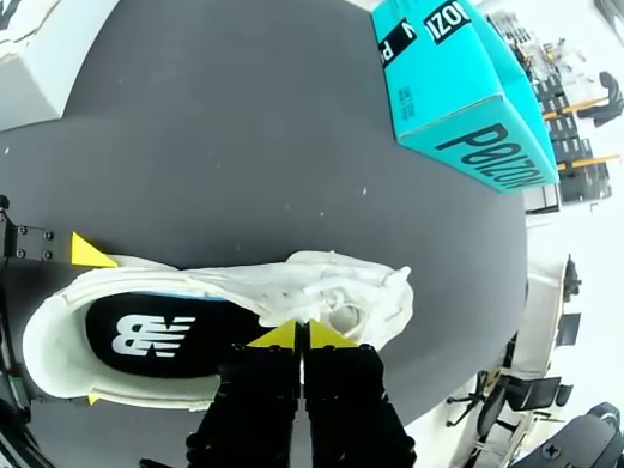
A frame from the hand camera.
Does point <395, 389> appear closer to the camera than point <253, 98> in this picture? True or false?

false

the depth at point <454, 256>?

34 cm

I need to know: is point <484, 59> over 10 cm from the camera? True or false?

true

